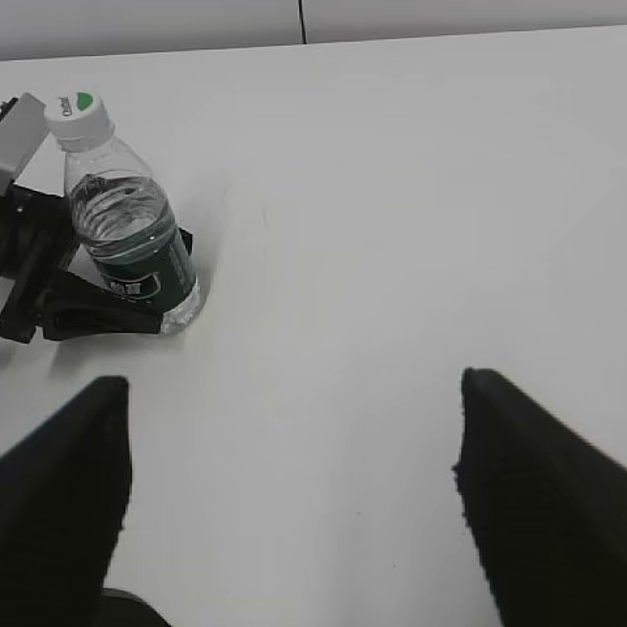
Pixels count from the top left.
Question: In which horizontal direction in the image should the gripper be moved to increase its clearance from the cap located at column 80, row 123?
Answer: right

Question: Does a leftward translation of the gripper move it away from the bottle?
Answer: No

Question: On the screen, to get to the bottle, which vertical direction does the cap located at column 80, row 123 need to take?
Answer: down

